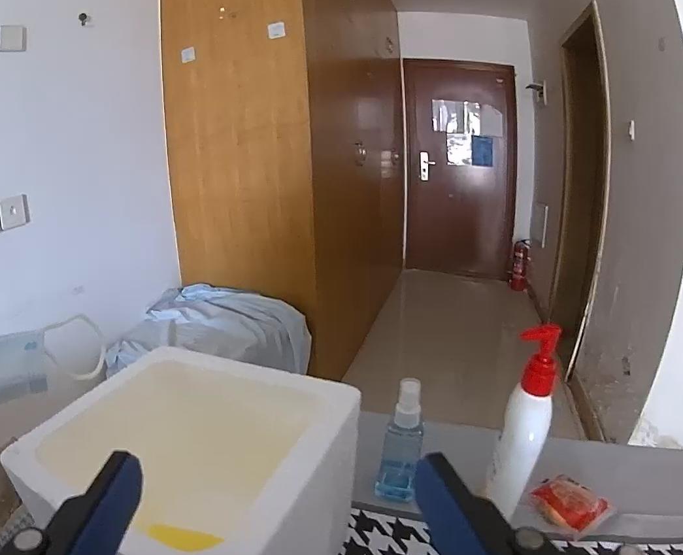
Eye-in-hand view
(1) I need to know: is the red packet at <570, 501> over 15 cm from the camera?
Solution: yep
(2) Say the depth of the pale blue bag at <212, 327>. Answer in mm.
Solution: 1260 mm
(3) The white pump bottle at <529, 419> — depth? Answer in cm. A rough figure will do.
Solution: 27 cm
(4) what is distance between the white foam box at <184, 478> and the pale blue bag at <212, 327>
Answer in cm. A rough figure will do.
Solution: 100 cm
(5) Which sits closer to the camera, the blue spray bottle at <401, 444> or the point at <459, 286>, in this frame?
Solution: the blue spray bottle at <401, 444>
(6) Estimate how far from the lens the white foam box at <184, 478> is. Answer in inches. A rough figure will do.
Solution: 12 in
